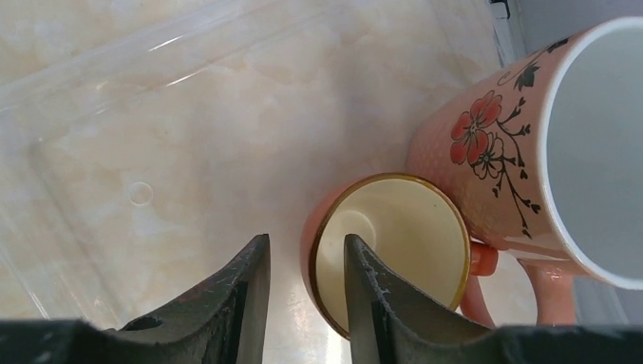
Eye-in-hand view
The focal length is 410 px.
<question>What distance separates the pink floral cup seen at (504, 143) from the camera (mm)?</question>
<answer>Around 124 millimetres.</answer>
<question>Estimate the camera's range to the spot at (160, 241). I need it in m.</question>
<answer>0.182 metres from the camera.</answer>
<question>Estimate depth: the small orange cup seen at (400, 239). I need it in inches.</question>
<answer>Roughly 7.1 inches from the viewpoint.</answer>
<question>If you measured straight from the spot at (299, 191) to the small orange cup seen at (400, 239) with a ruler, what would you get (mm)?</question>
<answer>Around 54 millimetres, point to point.</answer>
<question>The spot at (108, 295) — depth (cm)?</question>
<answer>I'd estimate 17.5 centimetres.</answer>
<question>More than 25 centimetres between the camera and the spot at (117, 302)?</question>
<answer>No</answer>
